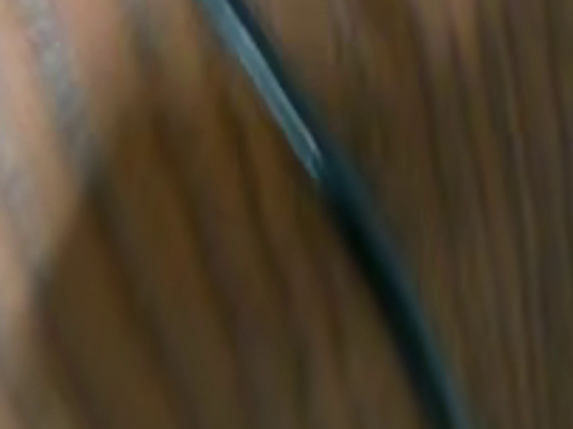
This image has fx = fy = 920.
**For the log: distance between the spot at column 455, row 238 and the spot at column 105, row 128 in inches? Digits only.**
2.1

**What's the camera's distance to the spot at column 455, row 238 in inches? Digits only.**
5.4

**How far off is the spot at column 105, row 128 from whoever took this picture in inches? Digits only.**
4.8

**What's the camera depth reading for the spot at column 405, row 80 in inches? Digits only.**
5.1

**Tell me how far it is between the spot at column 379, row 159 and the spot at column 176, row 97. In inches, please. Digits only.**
1.2

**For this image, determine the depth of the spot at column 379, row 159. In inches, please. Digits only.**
5.2

